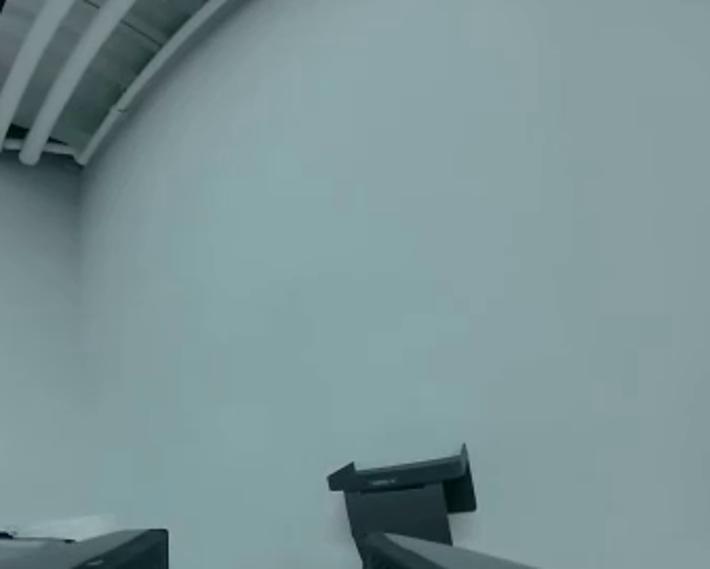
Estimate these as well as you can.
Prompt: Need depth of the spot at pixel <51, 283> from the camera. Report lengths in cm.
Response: 95.7 centimeters.

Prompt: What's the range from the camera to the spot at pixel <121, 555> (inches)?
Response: Looks like 1.8 inches.

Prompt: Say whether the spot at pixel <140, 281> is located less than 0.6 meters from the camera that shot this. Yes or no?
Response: no

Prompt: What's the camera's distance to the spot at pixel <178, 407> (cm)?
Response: The camera is 65.1 centimeters from the spot at pixel <178, 407>.

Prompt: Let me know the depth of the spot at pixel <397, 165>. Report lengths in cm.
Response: The camera is 58.4 centimeters from the spot at pixel <397, 165>.

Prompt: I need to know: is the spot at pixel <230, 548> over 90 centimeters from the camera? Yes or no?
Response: no

